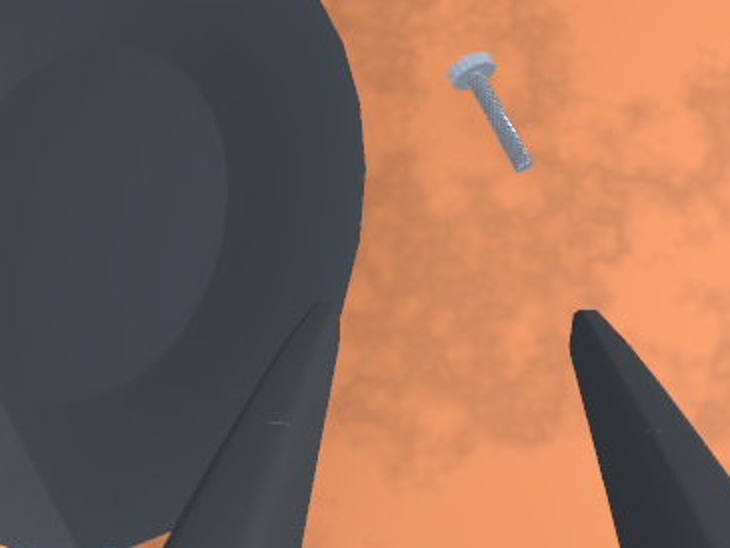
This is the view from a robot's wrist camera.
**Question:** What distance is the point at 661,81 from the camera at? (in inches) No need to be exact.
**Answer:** 6 in.

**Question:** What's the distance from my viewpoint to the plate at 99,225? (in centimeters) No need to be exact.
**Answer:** 19 cm.

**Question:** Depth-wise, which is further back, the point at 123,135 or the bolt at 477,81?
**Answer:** The point at 123,135.

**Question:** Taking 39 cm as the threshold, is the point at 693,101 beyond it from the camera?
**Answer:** No.

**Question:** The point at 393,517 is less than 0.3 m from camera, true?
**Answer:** Yes.

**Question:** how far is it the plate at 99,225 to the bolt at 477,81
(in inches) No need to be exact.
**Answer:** 4 in.

